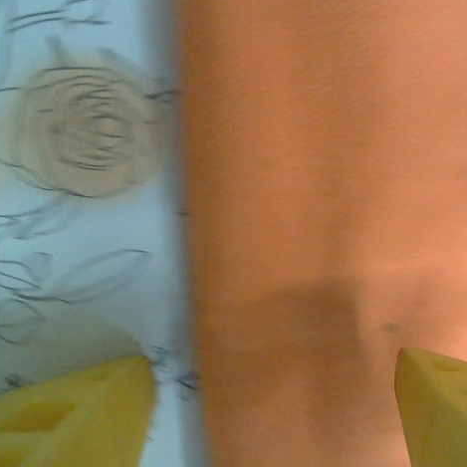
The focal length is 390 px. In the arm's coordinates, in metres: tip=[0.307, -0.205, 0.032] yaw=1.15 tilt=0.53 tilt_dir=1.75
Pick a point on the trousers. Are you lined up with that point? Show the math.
Trousers: pixel (369, 188)
Spot straight below the gripper: (255, 355)
Error right in the image ≈ 0.034 m
Error up in the image ≈ 0.042 m
Image right, in the arm's axes = (cos(yaw), sin(yaw)) = (cos(1.15), sin(1.15)) = (0.408, 0.913)
Image up, in the arm's axes = (-sin(yaw), cos(yaw)) = (-0.913, 0.408)
Move = error right × image right + error up × image up = 0.034 × (0.408, 0.913) + 0.042 × (-0.913, 0.408) = (-0.024, 0.048) m
New position = tip + move = (0.307, -0.205) + (-0.024, 0.048) = (0.283, -0.157) m
Distance to move = √((-0.024)² + 0.048²) = 0.054 m
Lined up (within 0.02 m)? 0.054 ≥ 0.02, so no
